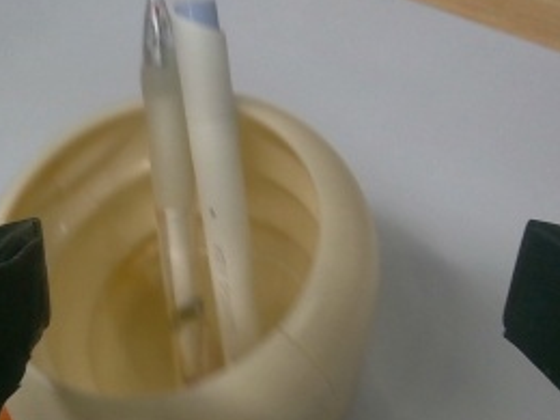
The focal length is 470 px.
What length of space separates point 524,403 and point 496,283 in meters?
0.04

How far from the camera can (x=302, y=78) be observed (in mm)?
267

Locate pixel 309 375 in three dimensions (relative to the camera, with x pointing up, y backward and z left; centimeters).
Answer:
(-3.2, -9.2, -0.5)

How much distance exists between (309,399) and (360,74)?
0.686 feet

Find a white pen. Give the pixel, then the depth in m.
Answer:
[216,169], 0.116 m

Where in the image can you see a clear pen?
[164, 158]

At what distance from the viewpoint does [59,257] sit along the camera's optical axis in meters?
0.14

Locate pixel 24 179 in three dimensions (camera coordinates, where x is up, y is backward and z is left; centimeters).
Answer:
(0.8, -11.8, 6.8)

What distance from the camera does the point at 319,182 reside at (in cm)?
11.0

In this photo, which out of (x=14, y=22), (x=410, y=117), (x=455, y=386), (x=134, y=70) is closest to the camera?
(x=455, y=386)

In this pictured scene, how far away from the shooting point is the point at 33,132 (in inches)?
10.35

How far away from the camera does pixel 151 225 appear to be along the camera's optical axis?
0.17 meters

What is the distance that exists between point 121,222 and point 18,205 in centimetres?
4.8

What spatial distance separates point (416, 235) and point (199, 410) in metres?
0.15

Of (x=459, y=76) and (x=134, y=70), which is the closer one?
(x=459, y=76)

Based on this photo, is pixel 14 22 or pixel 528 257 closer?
pixel 528 257

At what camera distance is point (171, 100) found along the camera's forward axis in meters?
0.12

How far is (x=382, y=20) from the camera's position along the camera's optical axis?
0.29 m

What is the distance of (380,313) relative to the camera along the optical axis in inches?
7.57
